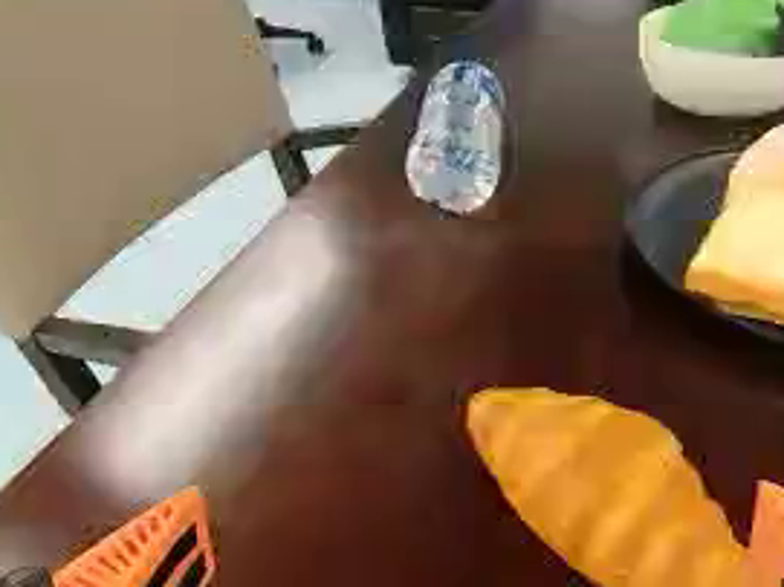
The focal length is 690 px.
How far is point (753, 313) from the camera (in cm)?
37.0
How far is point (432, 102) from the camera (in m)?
0.513
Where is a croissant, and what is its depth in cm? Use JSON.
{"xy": [597, 472], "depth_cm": 25.4}
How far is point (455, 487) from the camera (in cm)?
30.0
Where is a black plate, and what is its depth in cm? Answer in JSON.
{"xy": [672, 209], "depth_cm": 47.1}
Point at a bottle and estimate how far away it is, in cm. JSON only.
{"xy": [455, 154], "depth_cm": 46.8}
